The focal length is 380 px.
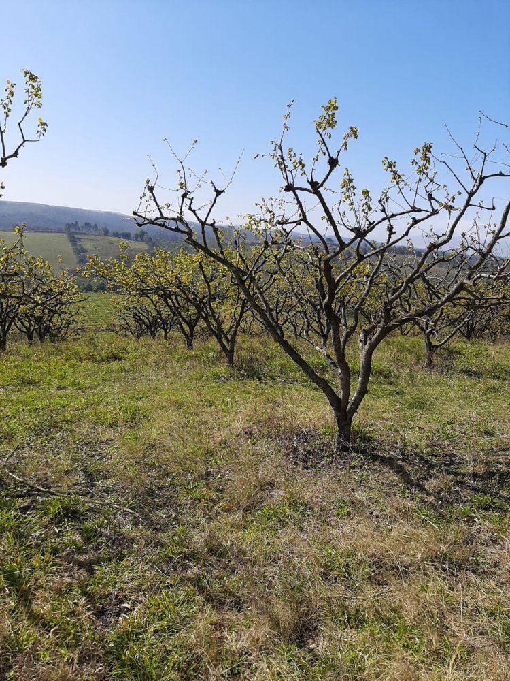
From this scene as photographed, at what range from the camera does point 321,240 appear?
192 inches

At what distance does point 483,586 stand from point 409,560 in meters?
0.58

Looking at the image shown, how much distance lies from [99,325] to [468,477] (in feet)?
145

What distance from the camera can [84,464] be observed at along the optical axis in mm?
5195

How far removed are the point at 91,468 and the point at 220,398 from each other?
3.38 meters

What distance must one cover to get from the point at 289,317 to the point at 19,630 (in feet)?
45.9

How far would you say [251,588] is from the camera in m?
3.19

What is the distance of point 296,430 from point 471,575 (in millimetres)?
3138

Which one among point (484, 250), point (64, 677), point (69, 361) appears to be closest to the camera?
point (64, 677)

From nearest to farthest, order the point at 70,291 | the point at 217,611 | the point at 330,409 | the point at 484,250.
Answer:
the point at 217,611
the point at 484,250
the point at 330,409
the point at 70,291

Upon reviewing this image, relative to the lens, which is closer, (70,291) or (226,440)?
(226,440)

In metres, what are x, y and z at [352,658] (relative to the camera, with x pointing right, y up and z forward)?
(0.67, -2.19, 2.60)

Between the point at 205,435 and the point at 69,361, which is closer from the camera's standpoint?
the point at 205,435

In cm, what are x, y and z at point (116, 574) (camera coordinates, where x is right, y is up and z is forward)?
(-124, -209, 337)

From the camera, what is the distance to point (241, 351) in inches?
492

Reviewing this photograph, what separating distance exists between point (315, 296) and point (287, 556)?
10.6 m

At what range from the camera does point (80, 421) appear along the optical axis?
260 inches

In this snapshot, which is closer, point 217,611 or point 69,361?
point 217,611

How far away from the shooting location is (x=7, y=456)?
17.3 feet

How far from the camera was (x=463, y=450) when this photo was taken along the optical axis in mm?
5605

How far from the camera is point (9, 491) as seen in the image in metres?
4.46

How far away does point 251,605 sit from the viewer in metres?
3.04

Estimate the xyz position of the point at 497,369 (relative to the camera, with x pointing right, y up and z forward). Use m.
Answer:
(6.77, -0.81, 10.54)
